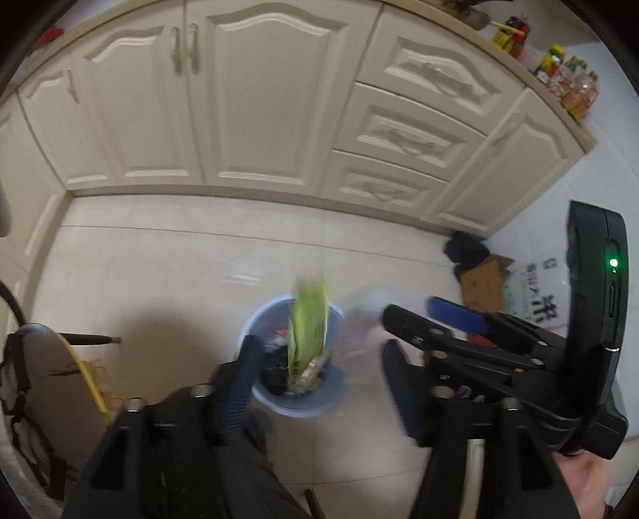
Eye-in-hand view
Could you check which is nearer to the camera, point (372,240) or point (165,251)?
Point (165,251) is closer.

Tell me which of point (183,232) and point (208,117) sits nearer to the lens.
Point (208,117) sits closer.

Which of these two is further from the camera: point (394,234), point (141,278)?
Point (394,234).

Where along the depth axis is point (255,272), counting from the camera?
The camera is 80.4 cm from point (255,272).

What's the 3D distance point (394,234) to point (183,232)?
Roughly 80.8 cm in a straight line.

